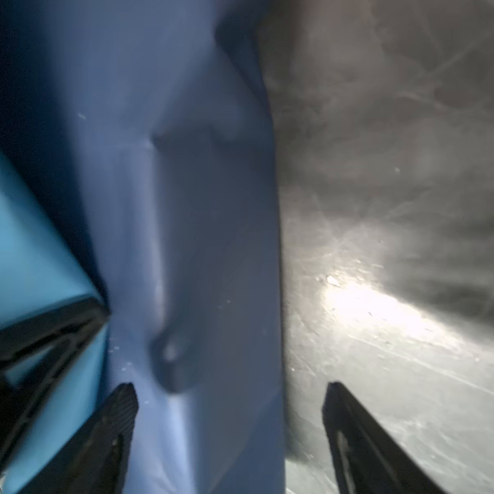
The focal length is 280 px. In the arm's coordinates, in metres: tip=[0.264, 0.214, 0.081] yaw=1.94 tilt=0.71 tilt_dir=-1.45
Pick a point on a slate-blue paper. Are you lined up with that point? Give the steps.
Slate-blue paper: at (133, 131)
Where the gripper would land if lowered straight down: (307, 310)
Offset right in the picture ≈ -0.022 m
Offset up in the picture ≈ 0.080 m
Picture right, in the arm's axes = (cos(yaw), sin(yaw)) = (cos(1.94), sin(1.94)) = (-0.361, 0.933)
Picture up, in the arm's axes = (-sin(yaw), cos(yaw)) = (-0.933, -0.361)
Move = offset right × picture right + offset up × picture up = -0.022 × (-0.361, 0.933) + 0.080 × (-0.933, -0.361) = (-0.067, -0.049) m
Target = tip + move = (0.264, 0.214) + (-0.067, -0.049) = (0.197, 0.165) m
Length of the move = √((-0.067)² + (-0.049)²) = 0.083 m
Lined up (within 0.02 m)? 0.083 ≥ 0.02, so no
